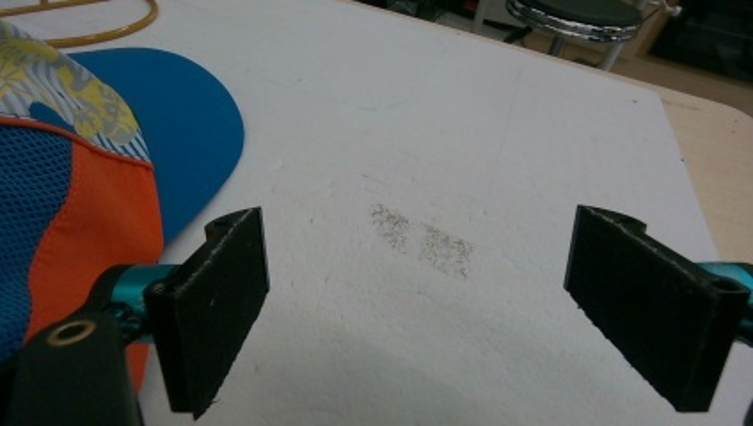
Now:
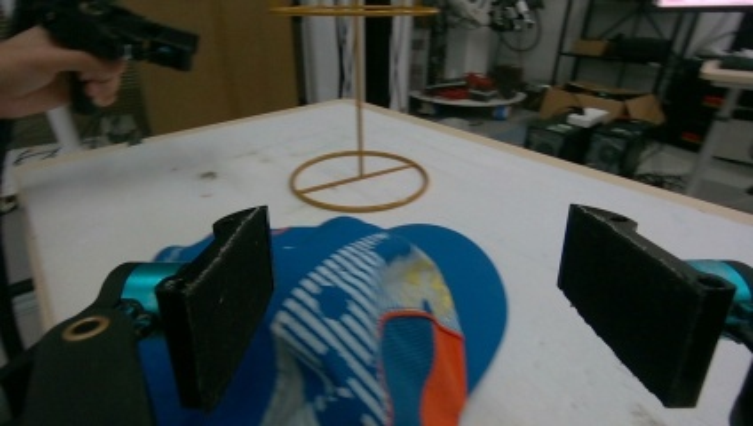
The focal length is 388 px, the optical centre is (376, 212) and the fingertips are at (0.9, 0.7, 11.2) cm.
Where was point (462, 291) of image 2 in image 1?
[180, 124]
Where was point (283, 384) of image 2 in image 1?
out of view
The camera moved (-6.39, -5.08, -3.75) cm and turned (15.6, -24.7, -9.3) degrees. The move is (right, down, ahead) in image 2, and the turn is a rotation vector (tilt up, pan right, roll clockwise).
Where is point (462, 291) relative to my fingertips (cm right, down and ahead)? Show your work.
Same point in image 1: (180, 124)
Lens distortion: small
Corrected for the turn = (180, 124) rotated by (-15.6, 24.7, 9.3) degrees = (371, 222)
Disparity in x = 371 - 462 = -91 px
Pixels from centre = 371 - 376 = -5 px
Depth = (focal length · move right - pixels from centre · move ahead) / disparity = (388 · (-6.39) - (-5) · (-3.75)) / (-91) = (-2479.32 - 18.75) / (-91) = -2498.07 / (-91) = 27.5 cm
Right of the camera = (x - centre x) · depth / focal length = (462 - 376) · 27.5 / 388 = 6.1 cm
Down from the camera = (y - centre y) · depth / focal length = (291 - 212) · 27.5 / 388 = 5.6 cm
Offset = (right, down, depth) - fingertips = (6.1, 5.6, 27.5) - (0.9, 0.7, 11.2) = (5.2, 4.9, 16.3) cm
Would closing now pinch that exact spot? no
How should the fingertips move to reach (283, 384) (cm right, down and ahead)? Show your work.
Same point in image 1: out of view, so can't triangulate
Estimated depth ≈ 12.5 cm
Right of the camera = (x - centre x) · depth / focal length = (283 - 376) · 12.5 / 388 = -3.0 cm
Down from the camera = (y - centre y) · depth / focal length = (384 - 212) · 12.5 / 388 = 5.5 cm
Offset = (right, down, depth) - fingertips = (-3.0, 5.5, 12.5) - (0.9, 0.7, 11.2) = (-3.9, 4.8, 1.3) cm
Would closing now pinch that exact spot? no
